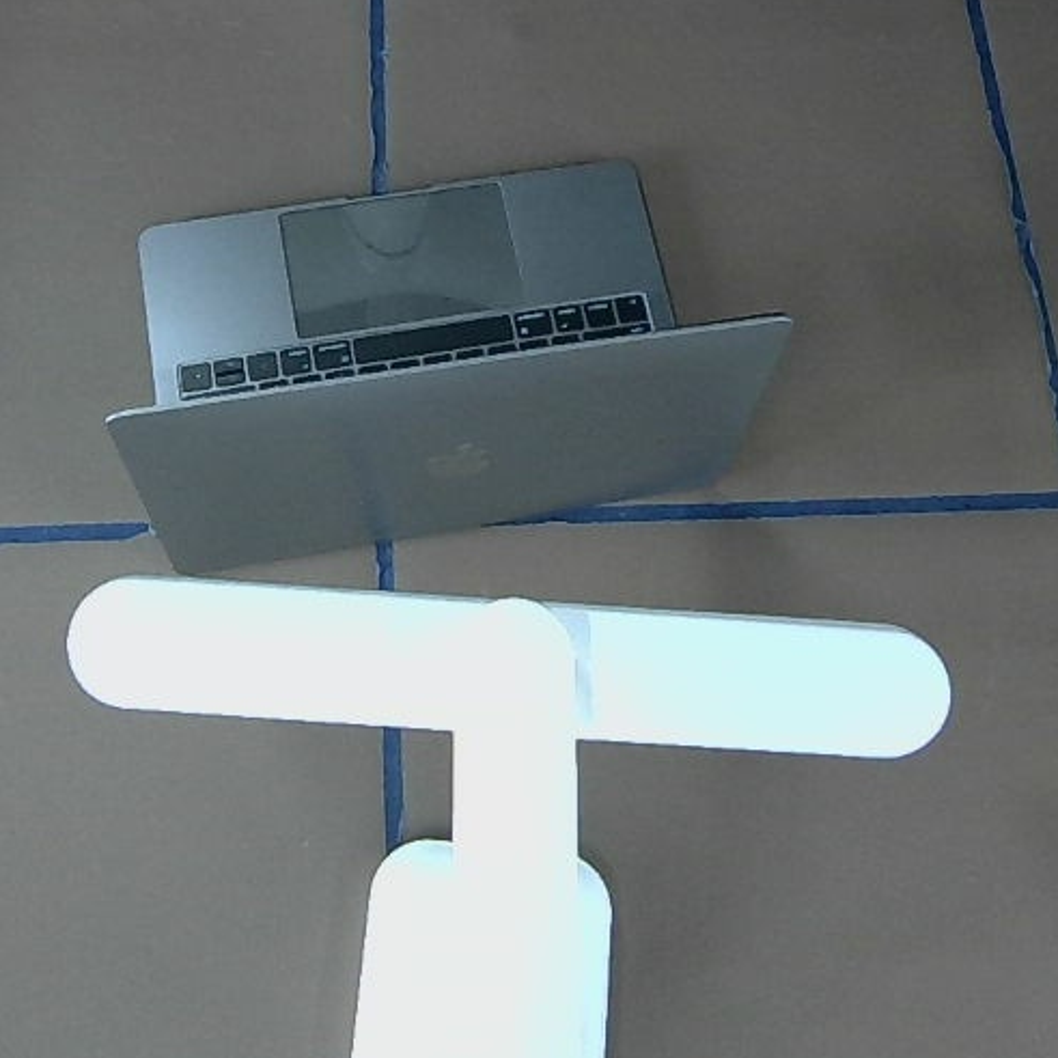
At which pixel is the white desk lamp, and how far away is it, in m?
(483, 949), 0.423 m
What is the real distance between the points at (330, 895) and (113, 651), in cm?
34.9
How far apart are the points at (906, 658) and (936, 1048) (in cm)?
37.4
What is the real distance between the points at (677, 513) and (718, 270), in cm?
16.0
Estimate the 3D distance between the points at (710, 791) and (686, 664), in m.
0.350
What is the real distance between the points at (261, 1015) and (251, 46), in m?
0.574
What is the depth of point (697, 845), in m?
0.773
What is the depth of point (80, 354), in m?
0.873
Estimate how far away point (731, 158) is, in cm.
94.6
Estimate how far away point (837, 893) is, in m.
0.762
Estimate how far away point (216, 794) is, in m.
0.775
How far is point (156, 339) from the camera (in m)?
0.873
